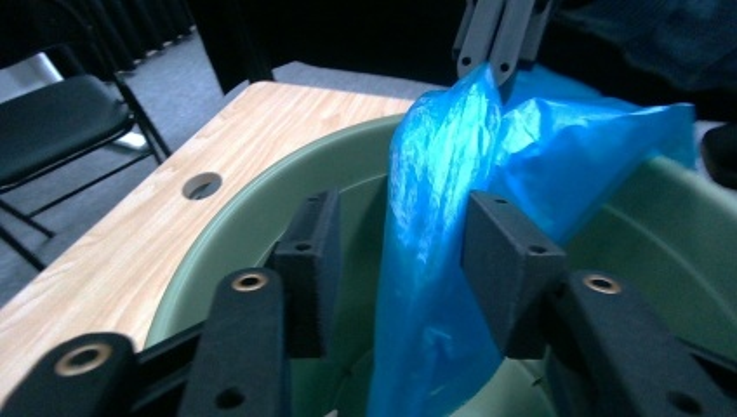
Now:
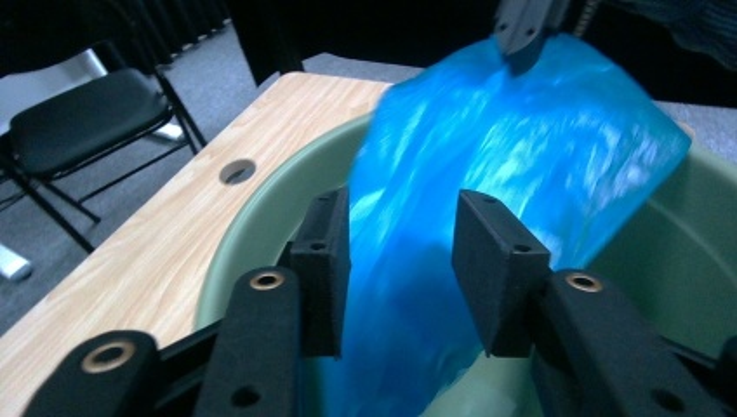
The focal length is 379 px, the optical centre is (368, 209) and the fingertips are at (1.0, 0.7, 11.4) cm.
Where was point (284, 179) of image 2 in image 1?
[257, 192]
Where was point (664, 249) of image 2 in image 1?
[636, 256]
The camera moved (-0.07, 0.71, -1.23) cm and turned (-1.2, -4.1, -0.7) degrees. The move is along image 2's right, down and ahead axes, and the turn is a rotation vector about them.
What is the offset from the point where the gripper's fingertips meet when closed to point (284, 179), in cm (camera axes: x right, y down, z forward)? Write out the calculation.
Same point in image 1: (257, 192)
Lens distortion: small
Corrected for the turn = (257, 192) rotated by (1.2, 4.1, 0.7) degrees = (286, 183)
Disparity in y = 183 - 179 = 4 px, too small to triangulate
Estimated depth ≈ 18.1 cm
Right of the camera = (x - centre x) · depth / focal length = (284 - 368) · 18.1 / 379 = -4.0 cm
Down from the camera = (y - centre y) · depth / focal length = (179 - 209) · 18.1 / 379 = -1.4 cm
Offset = (right, down, depth) - fingertips = (-4.0, -1.4, 18.1) - (1.0, 0.7, 11.4) = (-5.0, -2.1, 6.7) cm
If I closed now, would that point be between the fingertips? no
